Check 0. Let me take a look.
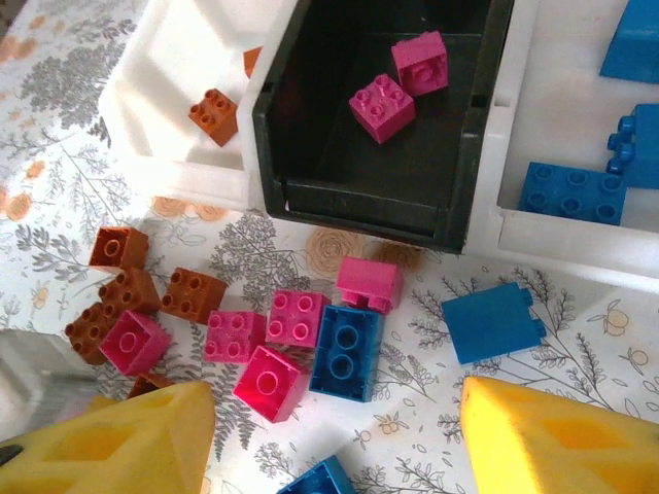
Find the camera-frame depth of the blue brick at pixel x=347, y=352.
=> approx. 22.5 cm
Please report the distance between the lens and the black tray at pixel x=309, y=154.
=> approx. 26.6 cm
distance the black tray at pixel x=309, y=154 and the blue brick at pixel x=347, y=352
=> approx. 12.9 cm
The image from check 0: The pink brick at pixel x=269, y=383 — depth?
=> approx. 22.9 cm
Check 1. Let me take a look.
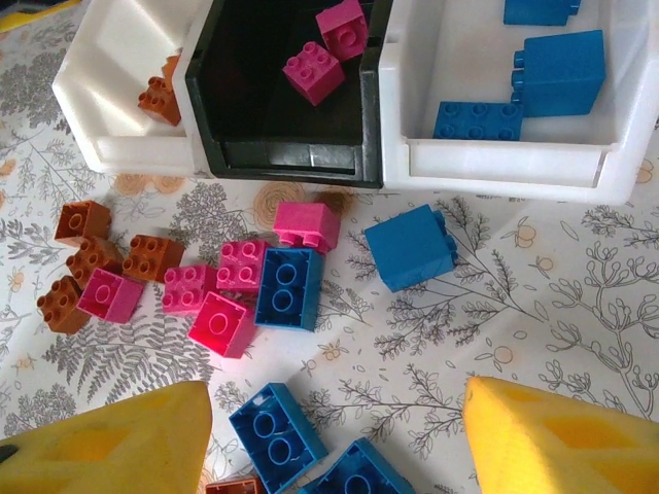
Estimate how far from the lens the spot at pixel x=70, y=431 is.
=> approx. 6.8 cm
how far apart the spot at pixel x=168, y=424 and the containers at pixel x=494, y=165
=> approx. 18.8 cm
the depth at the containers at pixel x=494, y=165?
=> approx. 20.3 cm
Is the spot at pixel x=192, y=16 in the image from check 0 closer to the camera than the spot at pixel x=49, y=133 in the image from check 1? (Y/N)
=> Y
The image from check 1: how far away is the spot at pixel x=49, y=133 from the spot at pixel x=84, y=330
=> approx. 22.5 cm
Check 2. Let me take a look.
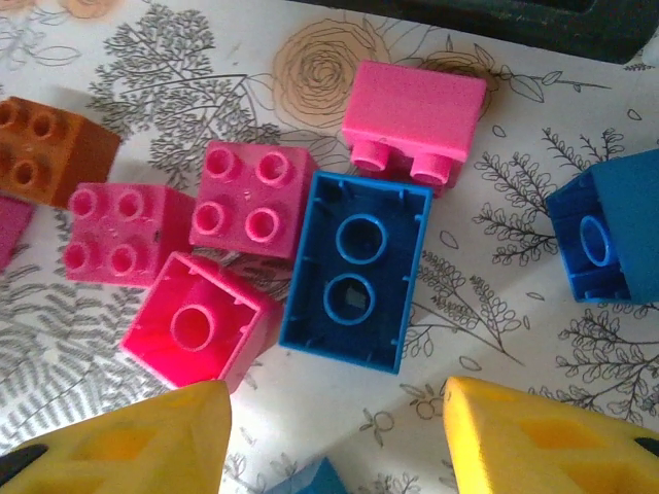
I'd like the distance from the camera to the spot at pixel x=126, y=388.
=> approx. 13.6 cm
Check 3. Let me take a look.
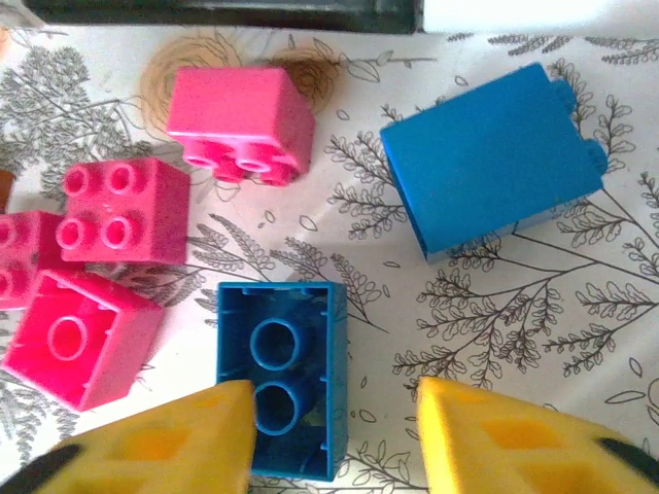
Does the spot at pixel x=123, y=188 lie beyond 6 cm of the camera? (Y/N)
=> Y
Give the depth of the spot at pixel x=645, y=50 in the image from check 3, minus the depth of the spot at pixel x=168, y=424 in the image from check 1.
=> 4.0 cm
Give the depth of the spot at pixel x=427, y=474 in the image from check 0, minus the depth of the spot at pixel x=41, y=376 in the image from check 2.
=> 6.6 cm
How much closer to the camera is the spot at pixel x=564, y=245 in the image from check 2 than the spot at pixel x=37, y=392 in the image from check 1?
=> 19.0 cm
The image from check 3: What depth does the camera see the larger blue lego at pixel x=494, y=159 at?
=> approx. 8.7 cm
